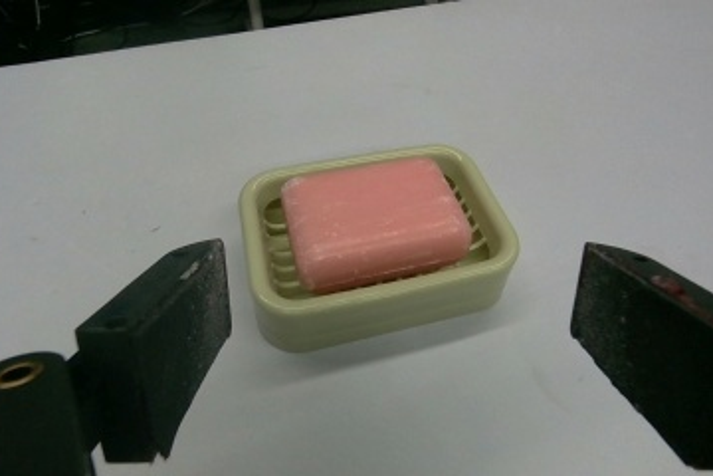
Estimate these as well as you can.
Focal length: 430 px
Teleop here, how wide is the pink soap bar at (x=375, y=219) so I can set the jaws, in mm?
about 54 mm

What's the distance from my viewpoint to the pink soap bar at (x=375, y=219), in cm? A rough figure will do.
about 18 cm

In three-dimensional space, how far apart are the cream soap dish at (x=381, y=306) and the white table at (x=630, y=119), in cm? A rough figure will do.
about 25 cm

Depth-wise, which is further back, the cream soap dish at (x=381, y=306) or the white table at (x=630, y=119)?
the white table

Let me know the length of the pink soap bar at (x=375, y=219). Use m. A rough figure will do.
about 0.08 m

